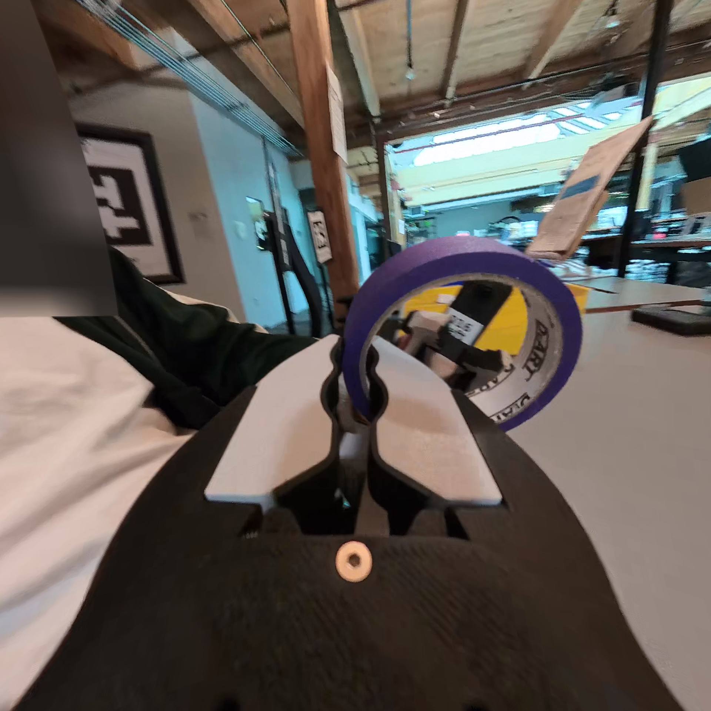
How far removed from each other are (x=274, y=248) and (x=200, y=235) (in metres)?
3.588

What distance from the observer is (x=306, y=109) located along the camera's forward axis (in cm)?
166.8

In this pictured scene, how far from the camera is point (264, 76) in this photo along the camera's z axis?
12.173ft

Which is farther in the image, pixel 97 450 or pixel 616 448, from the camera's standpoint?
pixel 616 448

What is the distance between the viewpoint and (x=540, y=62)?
13.503 ft

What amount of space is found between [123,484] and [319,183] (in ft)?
6.312

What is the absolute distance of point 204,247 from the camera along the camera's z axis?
3800mm

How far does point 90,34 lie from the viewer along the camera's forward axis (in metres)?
2.761

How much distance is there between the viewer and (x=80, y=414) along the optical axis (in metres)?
0.237

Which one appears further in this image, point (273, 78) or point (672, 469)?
point (273, 78)

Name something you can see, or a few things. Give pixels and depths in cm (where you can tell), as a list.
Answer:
- purple tape roll (461,331)
- gray table (615,442): 28.2 cm

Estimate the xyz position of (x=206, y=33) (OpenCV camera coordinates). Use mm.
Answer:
(-1583, -3423, 3168)

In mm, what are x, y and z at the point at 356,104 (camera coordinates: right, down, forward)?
(9, -4127, 4907)

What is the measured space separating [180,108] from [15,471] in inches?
182.44

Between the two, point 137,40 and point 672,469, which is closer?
point 672,469

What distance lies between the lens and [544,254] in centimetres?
115.2

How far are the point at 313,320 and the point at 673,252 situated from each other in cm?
284.4

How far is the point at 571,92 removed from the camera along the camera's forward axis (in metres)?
4.648
